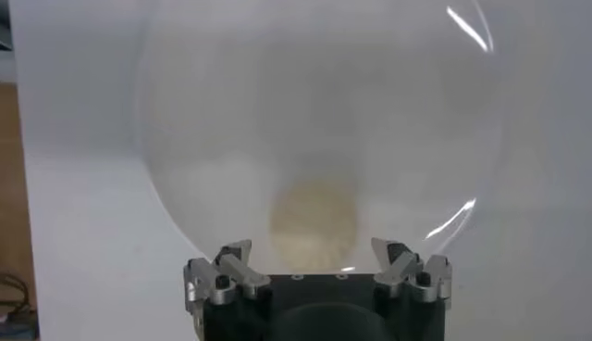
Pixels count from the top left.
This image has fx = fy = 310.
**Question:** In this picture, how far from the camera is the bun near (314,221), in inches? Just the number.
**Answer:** 11.0

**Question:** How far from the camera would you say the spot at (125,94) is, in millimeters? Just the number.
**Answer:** 246

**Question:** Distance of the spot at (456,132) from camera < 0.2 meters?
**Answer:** No

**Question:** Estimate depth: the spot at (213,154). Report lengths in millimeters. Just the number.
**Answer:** 257

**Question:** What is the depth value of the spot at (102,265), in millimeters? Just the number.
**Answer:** 259

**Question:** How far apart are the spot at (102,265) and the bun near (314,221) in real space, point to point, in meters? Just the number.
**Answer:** 0.186

